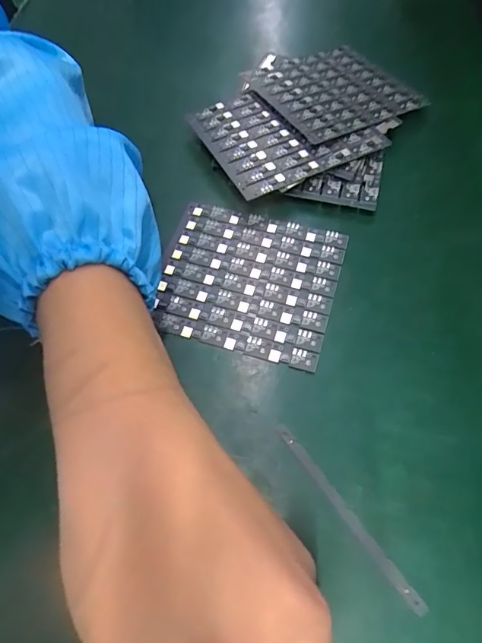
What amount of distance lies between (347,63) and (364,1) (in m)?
0.199

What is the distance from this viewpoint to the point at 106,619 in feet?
0.398

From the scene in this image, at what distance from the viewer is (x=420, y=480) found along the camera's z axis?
0.202m

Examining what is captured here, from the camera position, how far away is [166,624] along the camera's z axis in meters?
0.121

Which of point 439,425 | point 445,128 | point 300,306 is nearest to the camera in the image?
point 439,425

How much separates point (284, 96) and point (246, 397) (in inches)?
8.78

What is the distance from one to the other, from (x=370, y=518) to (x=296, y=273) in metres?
0.136

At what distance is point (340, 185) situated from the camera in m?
0.281

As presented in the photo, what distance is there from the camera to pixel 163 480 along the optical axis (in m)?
0.129

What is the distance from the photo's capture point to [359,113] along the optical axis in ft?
0.987

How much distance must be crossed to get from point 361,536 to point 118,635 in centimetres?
11.2

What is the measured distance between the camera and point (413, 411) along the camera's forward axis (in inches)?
8.63

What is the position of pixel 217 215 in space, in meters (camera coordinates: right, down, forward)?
(-0.015, -0.069, 0.281)

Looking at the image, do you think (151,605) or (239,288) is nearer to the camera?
(151,605)

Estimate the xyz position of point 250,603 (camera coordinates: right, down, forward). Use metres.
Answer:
(0.003, 0.082, 0.126)

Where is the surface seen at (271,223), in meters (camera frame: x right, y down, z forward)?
(0.020, -0.062, 0.276)

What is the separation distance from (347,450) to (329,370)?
41mm

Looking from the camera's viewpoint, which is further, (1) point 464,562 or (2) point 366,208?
(2) point 366,208

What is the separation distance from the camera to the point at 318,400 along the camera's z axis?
0.727ft

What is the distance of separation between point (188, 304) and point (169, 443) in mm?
123

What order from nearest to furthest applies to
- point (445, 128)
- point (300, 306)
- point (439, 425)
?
point (439, 425) → point (300, 306) → point (445, 128)

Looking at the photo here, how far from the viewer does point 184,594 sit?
0.122 m

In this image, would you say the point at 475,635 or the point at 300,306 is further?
the point at 300,306
